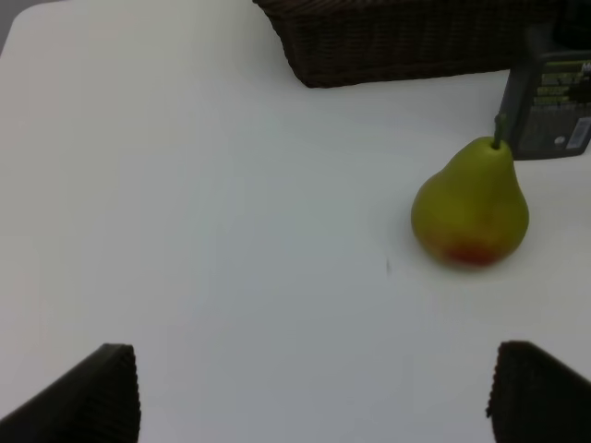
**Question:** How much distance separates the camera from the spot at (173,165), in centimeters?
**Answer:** around 43.3 centimeters

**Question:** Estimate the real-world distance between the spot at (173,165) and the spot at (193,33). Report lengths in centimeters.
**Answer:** around 17.4 centimeters

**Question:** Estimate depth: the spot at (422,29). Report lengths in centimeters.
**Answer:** around 45.4 centimeters

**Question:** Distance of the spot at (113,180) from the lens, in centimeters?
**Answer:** around 42.5 centimeters

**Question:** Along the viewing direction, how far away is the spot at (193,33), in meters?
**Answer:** around 0.542 meters

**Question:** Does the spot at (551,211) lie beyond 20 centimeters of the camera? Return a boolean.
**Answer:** true

